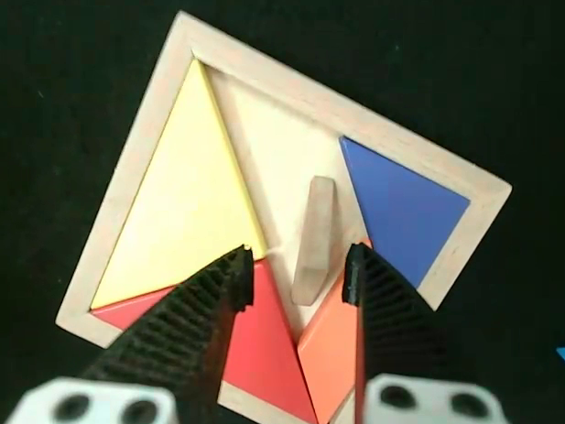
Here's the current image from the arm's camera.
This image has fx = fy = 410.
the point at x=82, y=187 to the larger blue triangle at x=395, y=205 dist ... 115 millimeters.
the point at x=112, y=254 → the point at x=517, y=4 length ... 163 millimeters.
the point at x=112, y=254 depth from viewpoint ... 155 millimeters.
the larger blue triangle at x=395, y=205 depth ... 147 millimeters.
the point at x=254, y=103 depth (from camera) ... 146 millimeters.
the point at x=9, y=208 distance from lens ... 158 millimeters.
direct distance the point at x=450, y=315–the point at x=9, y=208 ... 171 millimeters.
